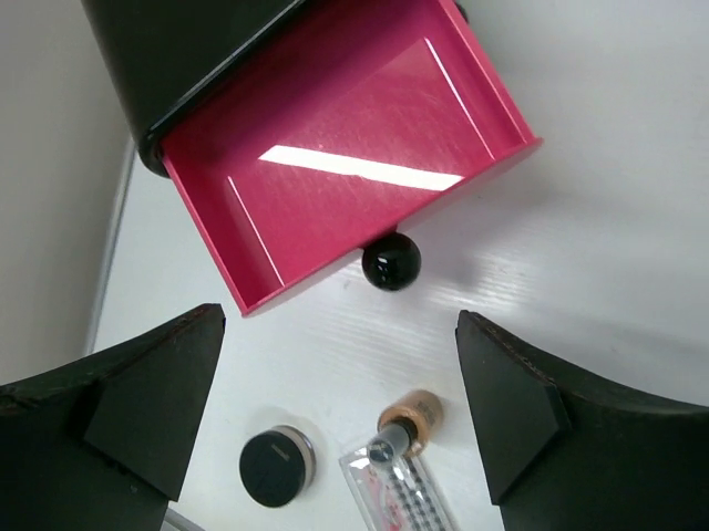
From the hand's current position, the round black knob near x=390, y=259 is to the right.
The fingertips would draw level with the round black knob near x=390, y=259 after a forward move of 5.9 centimetres.
